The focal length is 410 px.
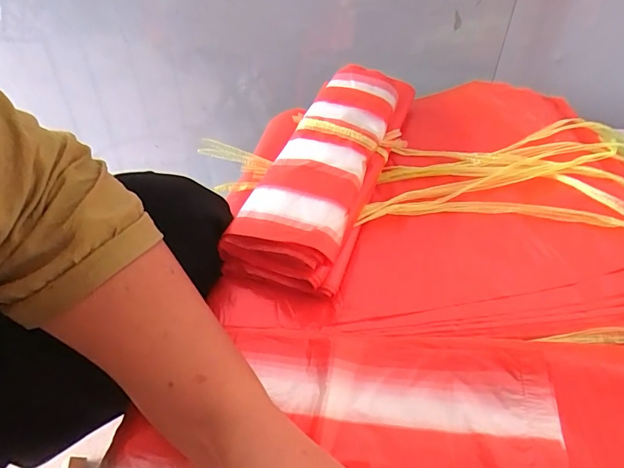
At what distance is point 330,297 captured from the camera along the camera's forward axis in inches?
14.63

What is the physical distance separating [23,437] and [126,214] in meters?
0.293

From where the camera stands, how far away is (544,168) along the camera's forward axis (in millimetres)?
458

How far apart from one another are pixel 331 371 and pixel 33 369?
31.5cm

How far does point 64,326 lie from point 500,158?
465 millimetres

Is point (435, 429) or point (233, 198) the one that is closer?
point (435, 429)

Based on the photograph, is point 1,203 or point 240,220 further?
point 240,220

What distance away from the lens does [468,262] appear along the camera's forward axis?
0.396 meters

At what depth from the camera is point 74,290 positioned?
10.29 inches

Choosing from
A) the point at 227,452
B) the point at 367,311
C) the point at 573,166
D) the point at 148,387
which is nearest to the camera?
the point at 227,452

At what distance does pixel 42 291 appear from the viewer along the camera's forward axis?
265 mm

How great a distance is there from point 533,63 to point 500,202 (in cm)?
45.5

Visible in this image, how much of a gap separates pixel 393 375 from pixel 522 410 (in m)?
0.086

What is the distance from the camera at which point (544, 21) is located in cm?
67.0

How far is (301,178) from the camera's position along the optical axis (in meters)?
0.414

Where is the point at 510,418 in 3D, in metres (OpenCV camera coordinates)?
(0.132, 0.123, 0.275)

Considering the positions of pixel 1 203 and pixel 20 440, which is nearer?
pixel 1 203

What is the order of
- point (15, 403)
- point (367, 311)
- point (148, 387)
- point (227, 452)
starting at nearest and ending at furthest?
point (227, 452) → point (148, 387) → point (367, 311) → point (15, 403)

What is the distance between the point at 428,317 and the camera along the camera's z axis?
0.360m

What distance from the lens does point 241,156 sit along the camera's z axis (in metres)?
0.514

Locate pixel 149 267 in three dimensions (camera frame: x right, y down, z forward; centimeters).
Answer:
(-11.0, 2.3, 27.9)

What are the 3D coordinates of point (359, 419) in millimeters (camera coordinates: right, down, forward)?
(33, 130, 289)

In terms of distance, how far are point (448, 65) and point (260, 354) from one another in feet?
2.159
